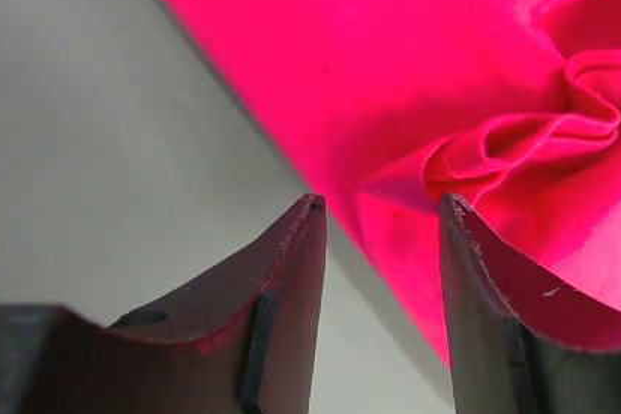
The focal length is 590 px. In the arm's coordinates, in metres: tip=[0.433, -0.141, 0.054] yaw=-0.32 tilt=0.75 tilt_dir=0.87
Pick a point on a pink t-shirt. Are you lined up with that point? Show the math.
Pink t-shirt: at (519, 134)
Going straight down, the gripper lands at: (361, 192)
Gap right in the picture ~ 0.041 m
Gap up in the picture ~ 0.017 m
Picture right, in the arm's axes = (cos(yaw), sin(yaw)) = (cos(-0.32), sin(-0.32)) = (0.949, -0.315)
Picture up, in the arm's axes = (-sin(yaw), cos(yaw)) = (0.315, 0.949)
Move = gap right * picture right + gap up * picture up = 0.041 * (0.949, -0.315) + 0.017 * (0.315, 0.949) = (0.044, 0.003) m
New position = tip + move = (0.433, -0.141) + (0.044, 0.003) = (0.477, -0.138) m
Length of the move = sqrt(0.044**2 + 0.003**2) = 0.044 m
Lined up (within 0.02 m)? 0.044 >= 0.02, so no
